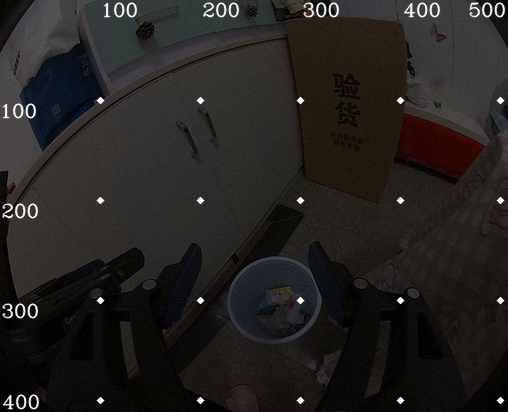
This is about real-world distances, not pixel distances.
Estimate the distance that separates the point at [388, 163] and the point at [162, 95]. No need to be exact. approx. 830 mm
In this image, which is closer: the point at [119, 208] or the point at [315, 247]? the point at [315, 247]
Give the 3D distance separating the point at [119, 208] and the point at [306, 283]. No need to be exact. approx. 516 mm
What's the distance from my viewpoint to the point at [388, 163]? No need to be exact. approx. 681 mm
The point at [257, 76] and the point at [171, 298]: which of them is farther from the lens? the point at [257, 76]
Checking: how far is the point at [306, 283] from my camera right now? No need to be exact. approx. 505 mm
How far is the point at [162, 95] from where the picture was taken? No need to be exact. approx. 346 mm
